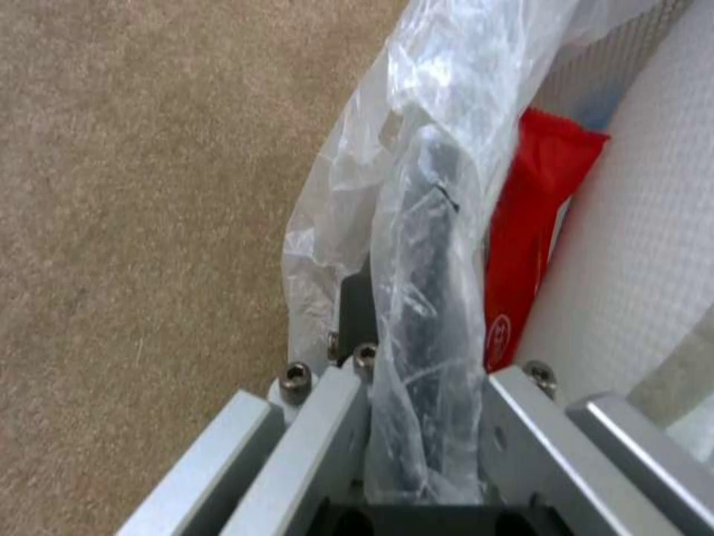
The surface at x=199, y=93 has a depth from the camera of 36.4 cm.
In this image, the depth of the surface at x=94, y=135 is roughly 31.4 cm.
Along the camera's viewing axis, the surface at x=114, y=377 is 26.8 cm out.
Comparing the surface at x=274, y=474 with the surface at x=236, y=36, the object at greater depth is the surface at x=236, y=36.
The surface at x=323, y=414 sits 8.1 cm from the camera.
Judging by eye, the surface at x=113, y=438 is 25.7 cm from the camera.
